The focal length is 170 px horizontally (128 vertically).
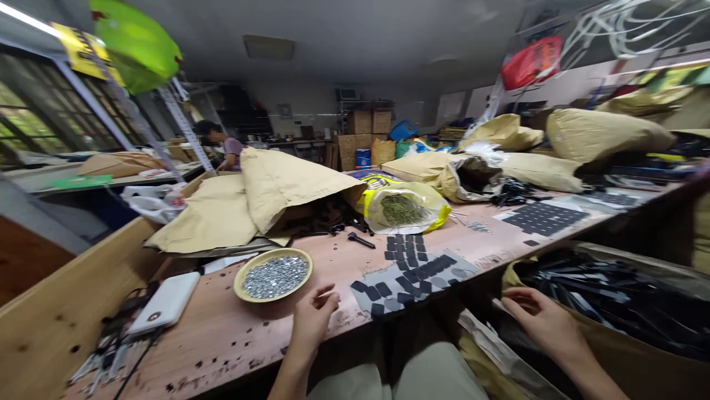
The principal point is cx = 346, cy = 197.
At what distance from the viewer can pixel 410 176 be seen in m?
0.897

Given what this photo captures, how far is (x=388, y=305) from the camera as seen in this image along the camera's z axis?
14.50 inches

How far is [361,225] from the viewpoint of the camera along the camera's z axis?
2.187 feet

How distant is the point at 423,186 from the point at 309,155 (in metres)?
4.047

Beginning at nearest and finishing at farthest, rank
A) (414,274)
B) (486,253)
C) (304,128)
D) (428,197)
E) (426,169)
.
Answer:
(414,274), (486,253), (428,197), (426,169), (304,128)

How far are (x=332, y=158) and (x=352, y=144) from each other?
0.462 metres

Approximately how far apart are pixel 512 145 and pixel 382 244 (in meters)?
1.386

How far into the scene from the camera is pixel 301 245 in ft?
1.902

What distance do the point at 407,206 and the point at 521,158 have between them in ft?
2.787

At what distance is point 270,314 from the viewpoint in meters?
0.366

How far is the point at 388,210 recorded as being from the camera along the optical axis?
76.2cm

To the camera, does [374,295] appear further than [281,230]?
No

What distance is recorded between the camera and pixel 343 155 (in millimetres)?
2898

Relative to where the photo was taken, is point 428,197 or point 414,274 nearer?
point 414,274

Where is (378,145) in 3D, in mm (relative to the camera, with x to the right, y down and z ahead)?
(480, -1035, 2606)

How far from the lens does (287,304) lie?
384mm

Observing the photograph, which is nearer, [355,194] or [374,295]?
[374,295]

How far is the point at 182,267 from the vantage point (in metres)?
0.508

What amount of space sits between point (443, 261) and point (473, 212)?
40.2 centimetres

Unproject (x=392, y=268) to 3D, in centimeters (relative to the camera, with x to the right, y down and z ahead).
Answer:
(12.3, 25.1, 46.7)

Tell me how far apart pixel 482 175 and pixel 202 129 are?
2.182m

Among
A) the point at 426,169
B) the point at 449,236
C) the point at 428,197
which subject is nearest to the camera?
the point at 449,236

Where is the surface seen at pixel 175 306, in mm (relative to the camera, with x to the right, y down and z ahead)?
(-354, 297, 360)
